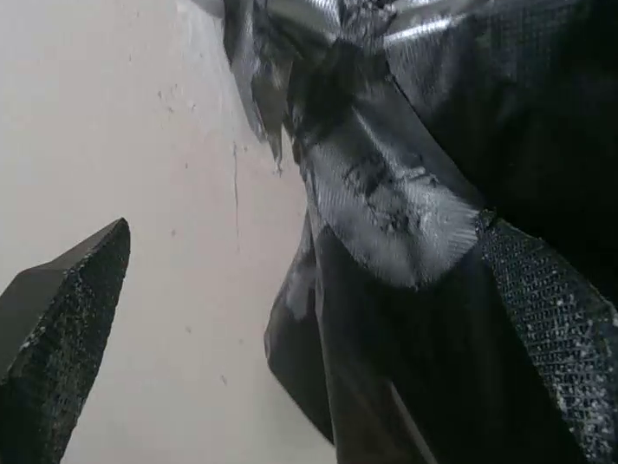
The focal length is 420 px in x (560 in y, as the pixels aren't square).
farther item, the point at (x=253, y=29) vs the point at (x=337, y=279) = the point at (x=337, y=279)
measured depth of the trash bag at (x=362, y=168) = 136 mm
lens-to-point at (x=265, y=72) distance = 131 mm
